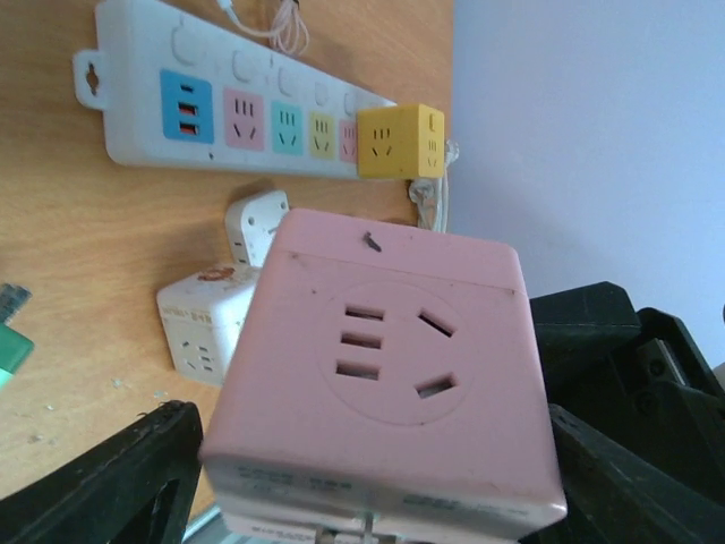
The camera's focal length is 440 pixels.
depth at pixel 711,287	613 mm
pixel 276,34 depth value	311 mm
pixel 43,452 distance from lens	211 mm
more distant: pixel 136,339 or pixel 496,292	pixel 136,339
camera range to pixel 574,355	150 mm
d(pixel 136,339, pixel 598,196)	652 mm
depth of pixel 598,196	659 mm
